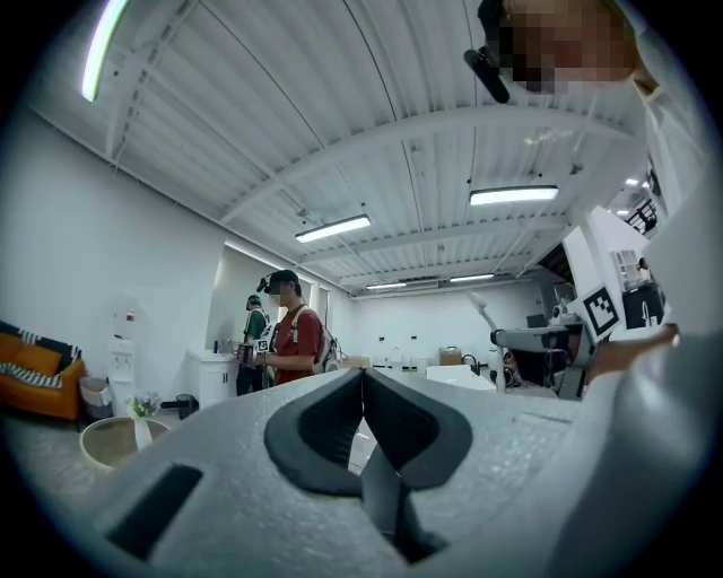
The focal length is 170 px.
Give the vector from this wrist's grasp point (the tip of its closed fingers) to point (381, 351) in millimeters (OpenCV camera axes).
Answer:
(560, 1921, 4731)

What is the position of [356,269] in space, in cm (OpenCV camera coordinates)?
(-15.2, -43.2, 453.4)

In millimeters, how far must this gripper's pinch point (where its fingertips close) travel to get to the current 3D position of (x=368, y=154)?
2005

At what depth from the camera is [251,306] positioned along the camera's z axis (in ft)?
7.30

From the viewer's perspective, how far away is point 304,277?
13.997ft

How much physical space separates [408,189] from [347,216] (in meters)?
1.00

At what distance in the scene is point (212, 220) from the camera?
79.56 inches

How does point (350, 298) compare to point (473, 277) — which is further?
point (350, 298)

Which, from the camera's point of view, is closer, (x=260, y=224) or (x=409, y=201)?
(x=409, y=201)

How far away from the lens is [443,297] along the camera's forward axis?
15.207 ft

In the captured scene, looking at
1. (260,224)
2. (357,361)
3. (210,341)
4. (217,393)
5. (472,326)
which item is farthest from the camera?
(472,326)

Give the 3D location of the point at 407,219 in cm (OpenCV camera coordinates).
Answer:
(71.9, -105.0, 256.8)

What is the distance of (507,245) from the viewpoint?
310.3 cm

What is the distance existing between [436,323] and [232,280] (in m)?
4.96

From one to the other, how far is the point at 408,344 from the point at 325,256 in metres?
3.33

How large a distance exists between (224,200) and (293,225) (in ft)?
3.79

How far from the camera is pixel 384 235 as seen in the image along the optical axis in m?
3.02

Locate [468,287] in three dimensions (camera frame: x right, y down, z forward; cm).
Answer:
(308.5, 5.9, 449.1)

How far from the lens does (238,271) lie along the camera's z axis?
104.71 inches

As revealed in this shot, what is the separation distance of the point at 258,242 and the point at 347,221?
185.0 centimetres

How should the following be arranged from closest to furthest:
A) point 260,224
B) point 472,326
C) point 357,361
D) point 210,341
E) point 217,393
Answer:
point 217,393 → point 210,341 → point 260,224 → point 357,361 → point 472,326

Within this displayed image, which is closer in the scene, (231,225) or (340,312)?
(231,225)

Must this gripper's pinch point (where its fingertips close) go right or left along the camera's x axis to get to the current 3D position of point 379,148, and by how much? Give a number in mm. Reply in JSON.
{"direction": "right", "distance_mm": 163}

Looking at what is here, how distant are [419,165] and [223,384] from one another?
3614 mm

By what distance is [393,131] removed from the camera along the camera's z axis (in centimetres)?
112.2

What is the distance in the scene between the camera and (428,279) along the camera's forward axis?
4.64m

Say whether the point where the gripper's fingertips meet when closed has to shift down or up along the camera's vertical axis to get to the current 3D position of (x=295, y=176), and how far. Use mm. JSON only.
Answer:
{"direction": "up", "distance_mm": 1200}
